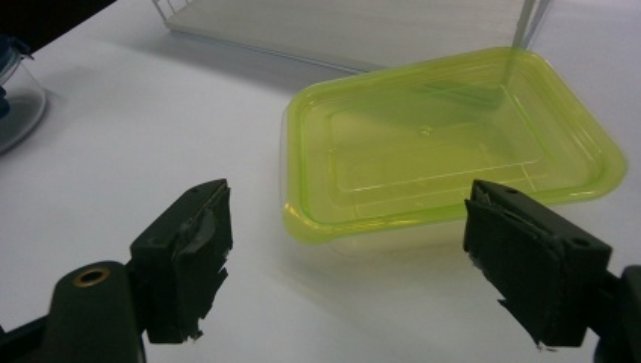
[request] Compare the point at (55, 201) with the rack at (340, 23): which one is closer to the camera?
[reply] The point at (55, 201).
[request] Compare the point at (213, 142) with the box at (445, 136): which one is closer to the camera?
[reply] The box at (445, 136).
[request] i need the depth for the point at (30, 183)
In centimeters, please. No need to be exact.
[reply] 29 cm.
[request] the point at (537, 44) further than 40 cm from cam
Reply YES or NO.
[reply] NO.
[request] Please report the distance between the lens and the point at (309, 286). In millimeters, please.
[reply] 187 mm.
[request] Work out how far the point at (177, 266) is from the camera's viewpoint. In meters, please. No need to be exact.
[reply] 0.07 m.
